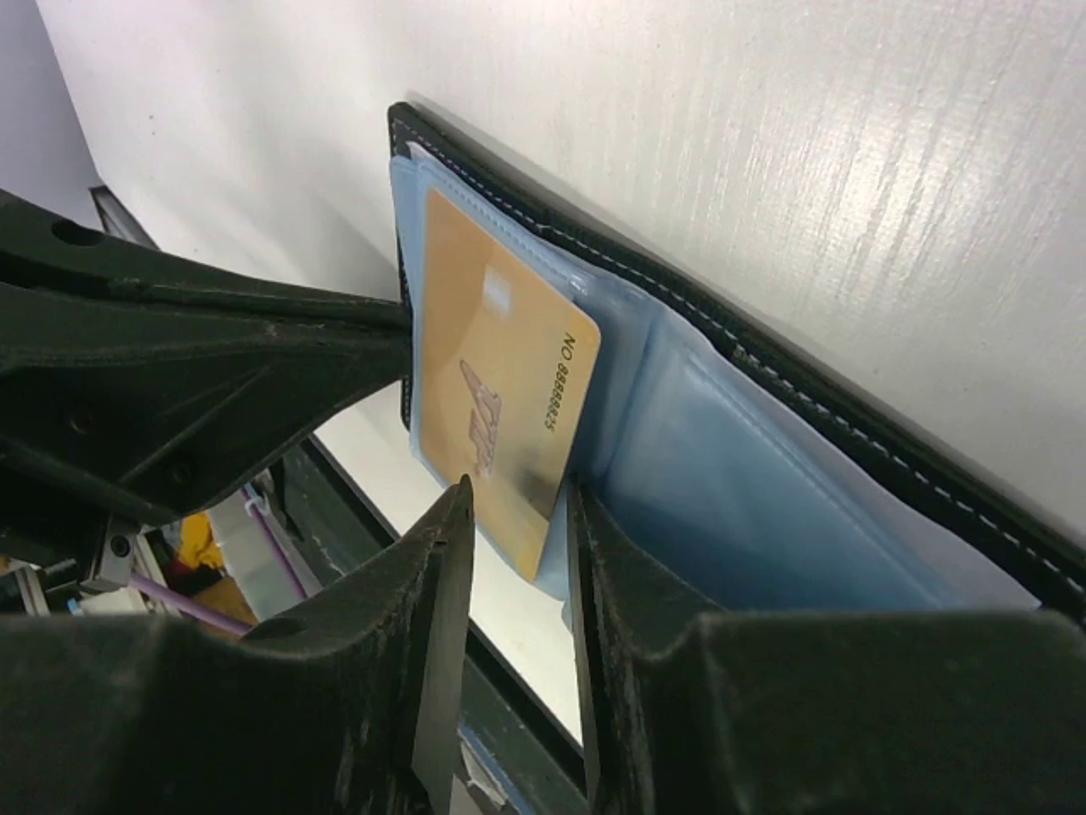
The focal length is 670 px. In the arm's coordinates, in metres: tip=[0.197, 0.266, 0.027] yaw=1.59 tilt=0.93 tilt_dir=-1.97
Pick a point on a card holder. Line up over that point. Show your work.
Card holder: at (706, 445)
Where the gripper would land: (531, 493)
Error right in the picture ≈ 0.043 m
Error up in the picture ≈ 0.034 m
Picture right, in the arm's axes = (cos(yaw), sin(yaw)) = (cos(1.59), sin(1.59)) = (-0.019, 1.000)
Picture up, in the arm's axes = (-sin(yaw), cos(yaw)) = (-1.000, -0.019)
Move = error right * picture right + error up * picture up = 0.043 * (-0.019, 1.000) + 0.034 * (-1.000, -0.019) = (-0.035, 0.042) m
Target = tip + move = (0.197, 0.266) + (-0.035, 0.042) = (0.162, 0.308) m
Distance to move = sqrt((-0.035)^2 + 0.042^2) = 0.055 m
Lined up already (within 0.02 m)? 0.055 >= 0.02, so no
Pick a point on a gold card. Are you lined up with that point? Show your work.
Gold card: at (511, 348)
Where the gripper would land: (531, 493)
Error right in the picture ≈ -0.004 m
Error up in the picture ≈ 0.035 m
Picture right, in the arm's axes = (cos(yaw), sin(yaw)) = (cos(1.59), sin(1.59)) = (-0.019, 1.000)
Picture up, in the arm's axes = (-sin(yaw), cos(yaw)) = (-1.000, -0.019)
Move = error right * picture right + error up * picture up = -0.004 * (-0.019, 1.000) + 0.035 * (-1.000, -0.019) = (-0.035, -0.005) m
Target = tip + move = (0.197, 0.266) + (-0.035, -0.005) = (0.162, 0.261) m
Distance to move = sqrt((-0.035)^2 + (-0.005)^2) = 0.035 m
Lined up (within 0.02 m)? 0.035 >= 0.02, so no
